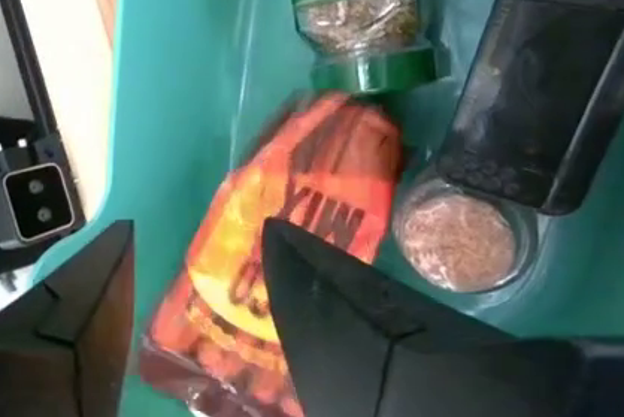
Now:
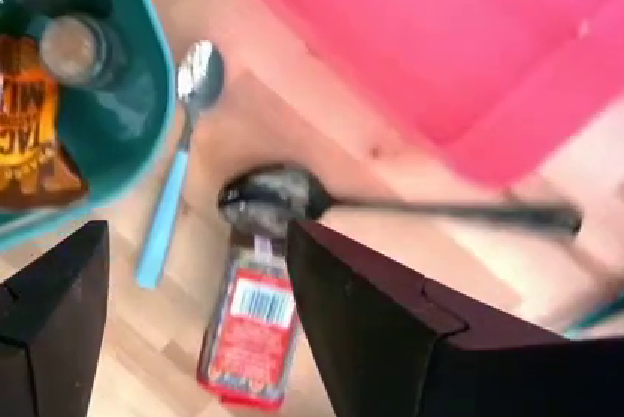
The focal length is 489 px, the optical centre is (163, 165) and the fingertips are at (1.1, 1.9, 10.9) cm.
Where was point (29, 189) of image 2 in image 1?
[267, 393]
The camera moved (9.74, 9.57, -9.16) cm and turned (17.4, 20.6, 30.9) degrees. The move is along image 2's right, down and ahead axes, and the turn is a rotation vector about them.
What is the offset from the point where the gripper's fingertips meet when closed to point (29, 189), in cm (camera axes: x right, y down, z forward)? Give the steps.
Same point in image 1: (267, 393)
Lens distortion: small
Corrected for the turn = (267, 393) rotated by (-17.4, -20.6, -30.9) degrees = (258, 525)
Shift in y = 525 − 189 = 336 px
Pixels from centre = 525 − 165 = 360 px
Depth = (focal length × move down − pixels from centre × move ahead) ÷ shift = (489 × 9.57 − 360 × (-9.16)) ÷ 336 = (4679.73 − (-3297.6)) ÷ 336 = 7977.33 ÷ 336 = 23.7 cm
Right of the camera = (x − centre x) × depth ÷ focal length = (29 − 163) × 23.7 ÷ 489 = -6.5 cm
Down from the camera = (y − centre y) × depth ÷ focal length = (189 − 165) × 23.7 ÷ 489 = 1.2 cm
Offset = (right, down, depth) − fingertips = (-6.5, 1.2, 23.7) − (1.1, 1.9, 10.9) = (-7.6, -0.7, 12.8) cm
If I closed now, would that point be between the fingertips? no
